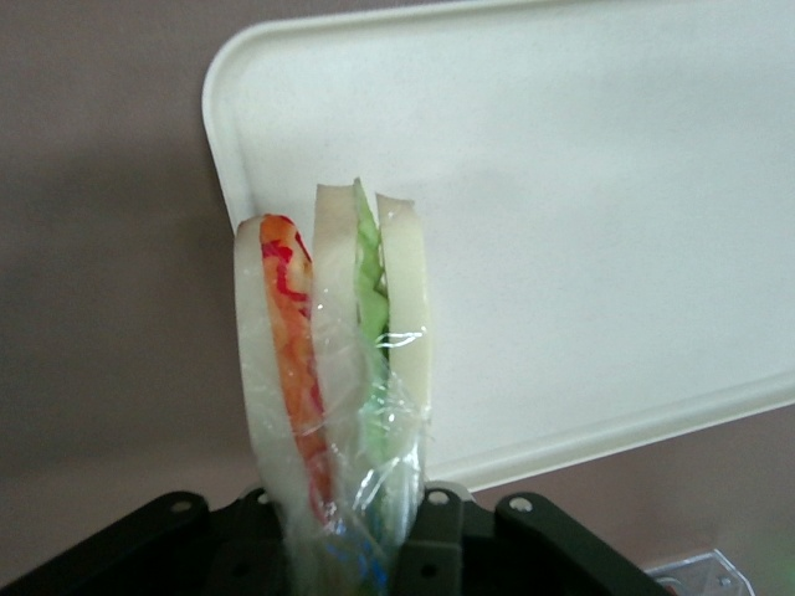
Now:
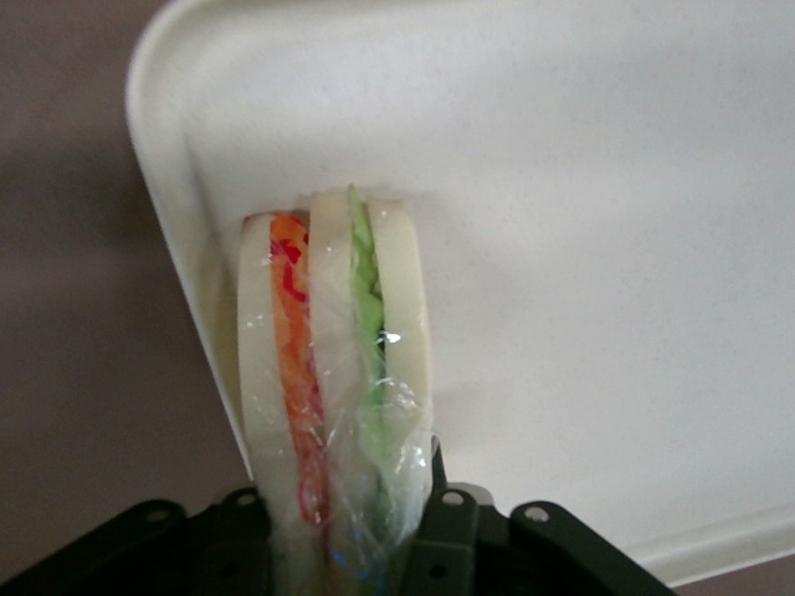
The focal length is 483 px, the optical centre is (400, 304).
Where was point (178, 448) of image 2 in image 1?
[220, 347]
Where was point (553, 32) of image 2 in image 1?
[481, 54]
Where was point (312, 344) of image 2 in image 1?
moved
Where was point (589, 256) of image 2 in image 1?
[512, 209]
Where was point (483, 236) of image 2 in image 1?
[437, 193]
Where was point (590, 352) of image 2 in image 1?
[516, 280]
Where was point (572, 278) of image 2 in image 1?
[500, 225]
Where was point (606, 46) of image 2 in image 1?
[518, 63]
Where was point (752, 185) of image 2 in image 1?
[624, 160]
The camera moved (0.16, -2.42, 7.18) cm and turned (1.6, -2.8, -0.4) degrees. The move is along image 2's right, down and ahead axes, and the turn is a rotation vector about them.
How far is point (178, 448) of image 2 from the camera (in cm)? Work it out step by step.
Match in image 1: (220, 347)
Lens distortion: small
Corrected for the turn = (220, 347) rotated by (-1.6, 2.8, 0.4) degrees = (246, 359)
Parallax in y = 359 - 448 = -89 px
Pixels from centre = 359 - 304 = 55 px
Depth = (focal length · move down - pixels from centre · move ahead) / parallax = (483 · (-2.42) - 55 · 7.18) / (-89) = (-1168.86 - 394.9) / (-89) = -1563.76 / (-89) = 17.6 cm
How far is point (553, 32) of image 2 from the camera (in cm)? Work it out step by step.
Match in image 1: (481, 54)
Lens distortion: small
Corrected for the turn = (481, 54) rotated by (-1.6, 2.8, 0.4) degrees = (506, 69)
Parallax in x = 506 - 553 = -47 px
Pixels from centre = 506 - 400 = 106 px
Depth = (focal length · move right - pixels from centre · move ahead) / parallax = (483 · 0.16 - 106 · 7.18) / (-47) = (77.28 - 761.08) / (-47) = -683.8 / (-47) = 14.5 cm
